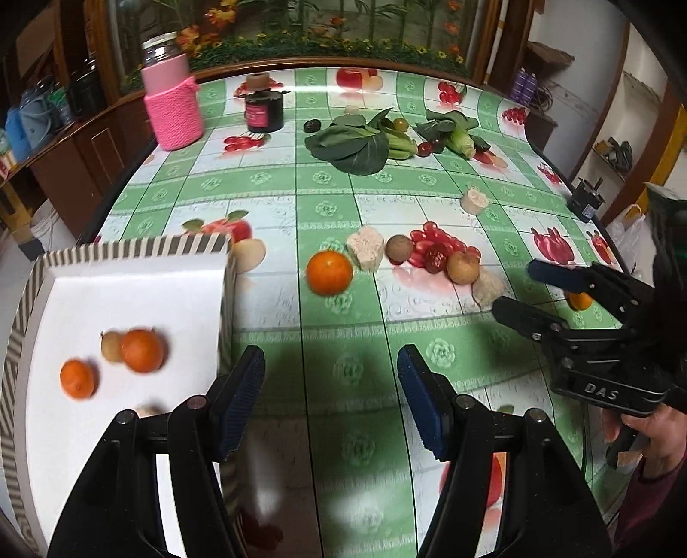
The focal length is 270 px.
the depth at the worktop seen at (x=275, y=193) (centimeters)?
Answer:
25.7 centimeters
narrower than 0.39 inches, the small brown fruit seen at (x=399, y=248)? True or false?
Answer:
false
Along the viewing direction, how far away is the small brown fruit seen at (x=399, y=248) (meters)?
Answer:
0.203 meters
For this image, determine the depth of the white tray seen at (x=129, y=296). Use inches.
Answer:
6.8 inches
